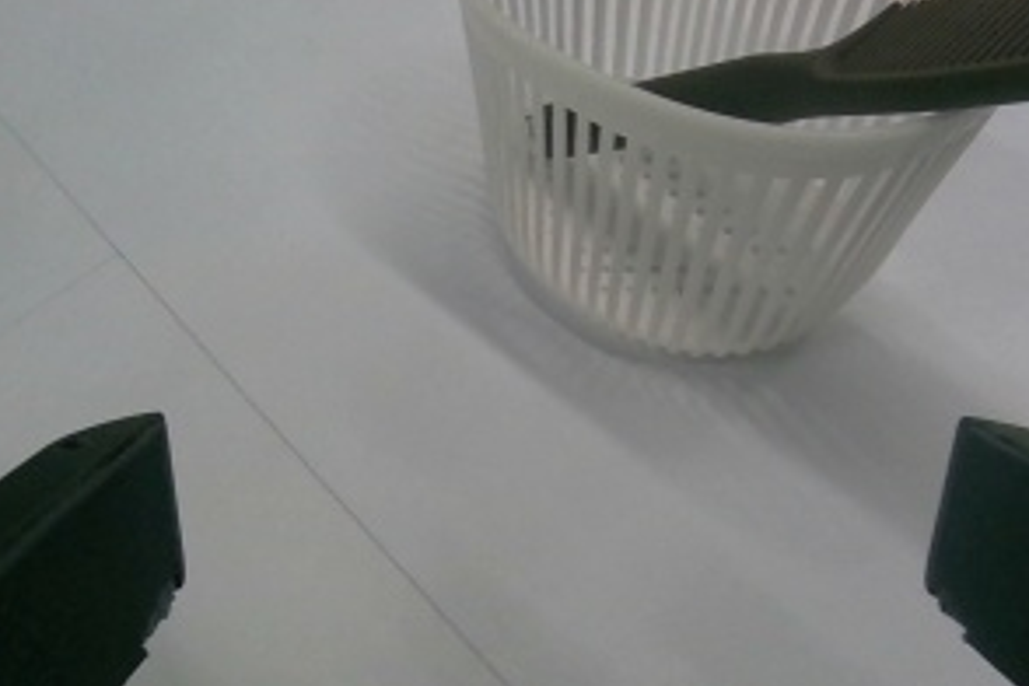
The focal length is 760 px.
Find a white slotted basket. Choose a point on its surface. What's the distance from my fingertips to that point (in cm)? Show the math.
Where the fingertips would meet: at (541, 446), depth ≈ 11.2 cm
White slotted basket: at (701, 236), depth ≈ 17.9 cm
Ahead = object depth − fingertip depth = 17.9 − 11.2 = 6.7 cm
Right of the fingertips ≈ 4.3 cm
Down from the fingertips ≈ -4.6 cm
Distance = √(ahead² + right² + down²) = √(6.7² + 4.3² + (-4.6)²) = 9.2 cm
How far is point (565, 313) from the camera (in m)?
0.242
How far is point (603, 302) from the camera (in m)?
0.222
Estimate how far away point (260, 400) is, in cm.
23.7
